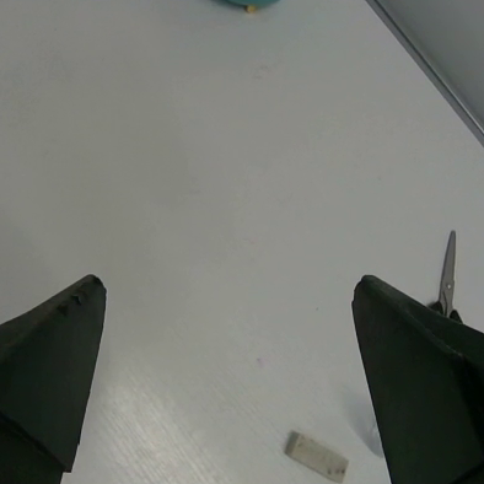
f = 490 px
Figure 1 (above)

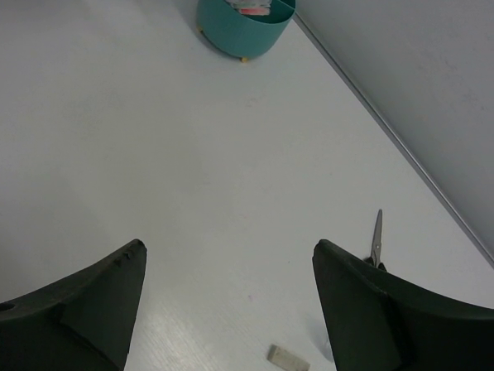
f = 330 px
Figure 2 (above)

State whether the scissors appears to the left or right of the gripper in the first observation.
right

